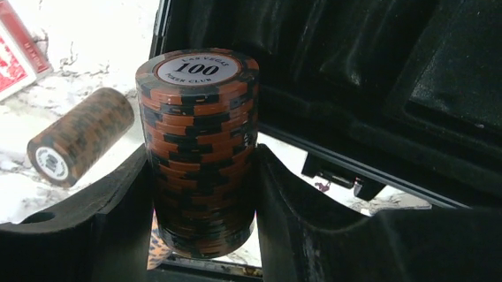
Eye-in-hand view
the brown-red poker chip roll at pixel (198, 94), width
A: 6.7 cm
B: 3.4 cm
=> B: 3.4 cm
How far does the camera sit from the brown-red poker chip roll at pixel (198, 94)?
A: 9.5 cm
B: 17.4 cm
C: 2.8 cm
D: 5.2 cm
=> A: 9.5 cm
Give me a length estimate for the brown-red poker chip roll at pixel (198, 94).
A: 7.3 cm
B: 4.9 cm
C: 16.3 cm
D: 10.9 cm
=> A: 7.3 cm
